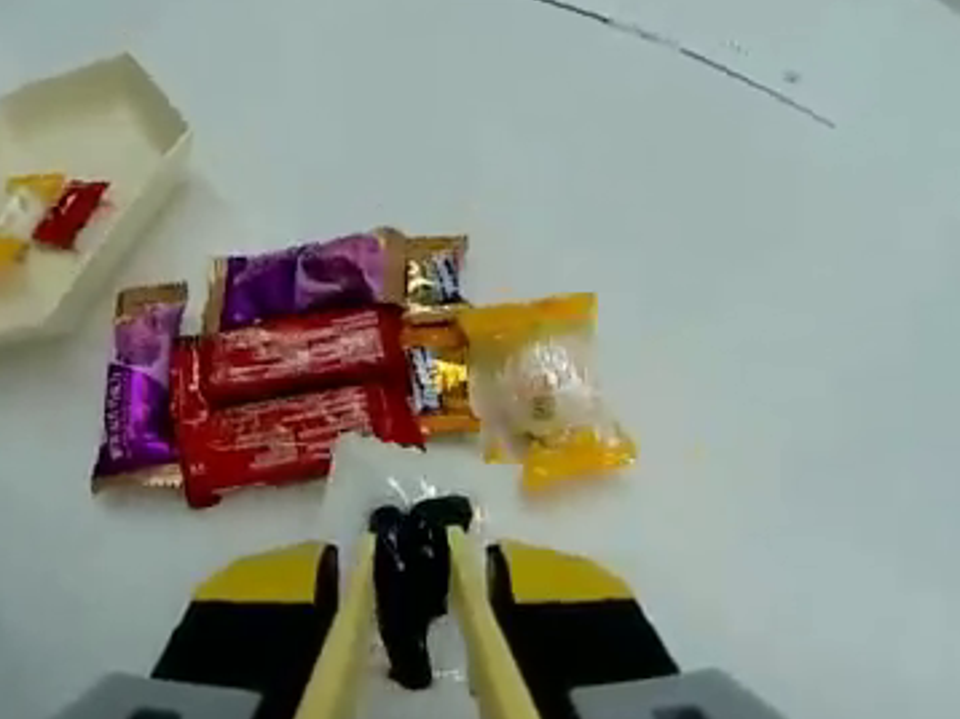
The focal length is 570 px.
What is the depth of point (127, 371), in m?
0.193
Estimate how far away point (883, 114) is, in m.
0.300
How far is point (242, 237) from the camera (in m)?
0.248
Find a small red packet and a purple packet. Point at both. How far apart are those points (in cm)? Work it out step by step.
Small red packet: at (333, 347), depth ≈ 20.0 cm
Purple packet: at (347, 272), depth ≈ 21.1 cm
Gap in the image plane ≈ 2.8 cm
Depth gap = 21.1 − 20.0 = 1.1 cm
Distance = √(gap in the image plane² + depth gap²) = √(2.8² + 1.1²) = 3.0 cm
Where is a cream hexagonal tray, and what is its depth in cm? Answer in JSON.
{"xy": [95, 124], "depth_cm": 29.7}
